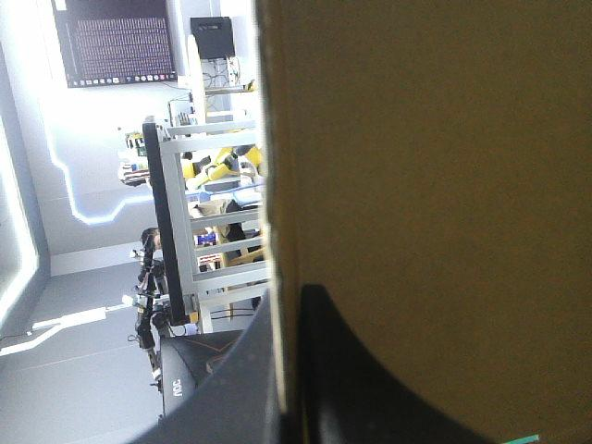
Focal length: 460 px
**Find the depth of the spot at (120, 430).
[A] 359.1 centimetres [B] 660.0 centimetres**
[A]

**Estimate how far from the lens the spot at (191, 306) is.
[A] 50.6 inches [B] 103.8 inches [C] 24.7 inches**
[B]

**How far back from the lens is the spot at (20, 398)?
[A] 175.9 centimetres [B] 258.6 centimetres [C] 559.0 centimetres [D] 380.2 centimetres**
[D]

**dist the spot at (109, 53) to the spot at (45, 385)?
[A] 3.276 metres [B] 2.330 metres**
[A]

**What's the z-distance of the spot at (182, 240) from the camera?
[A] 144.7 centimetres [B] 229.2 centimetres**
[B]

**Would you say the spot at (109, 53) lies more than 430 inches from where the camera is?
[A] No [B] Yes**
[A]

